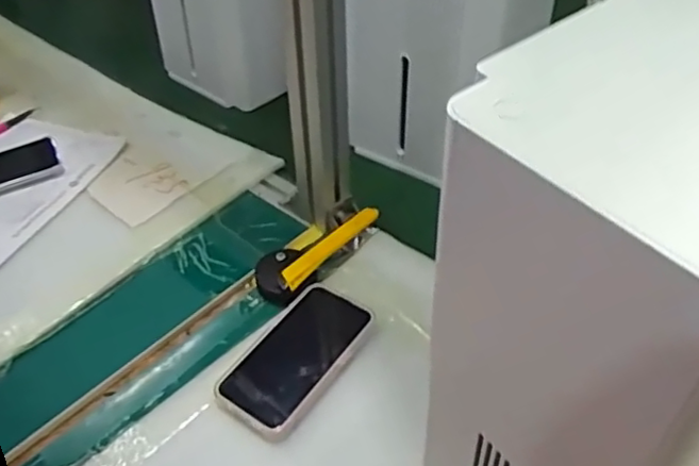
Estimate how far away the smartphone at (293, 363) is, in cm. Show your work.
Edges: (353, 301), (245, 423)
True size parallel to the image plane ≈ 14.4 cm
Size in the image = √((353 - 245)² + (423 - 301)²) = 163 px
Focal length ≈ 670 px
Distance from the camera = focal length × true size / size in the image = 670 × 14.4 / 163 = 59.2 cm
